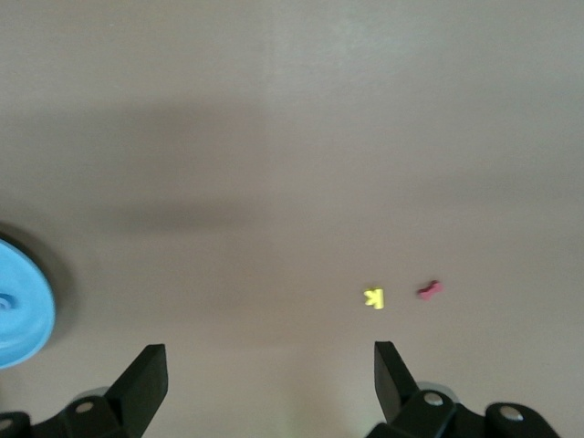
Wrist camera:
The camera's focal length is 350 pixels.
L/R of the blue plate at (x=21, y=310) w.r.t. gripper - Left
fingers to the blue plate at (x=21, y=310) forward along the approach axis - 27 cm
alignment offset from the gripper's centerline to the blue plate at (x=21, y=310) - 33 cm to the left and 9 cm down
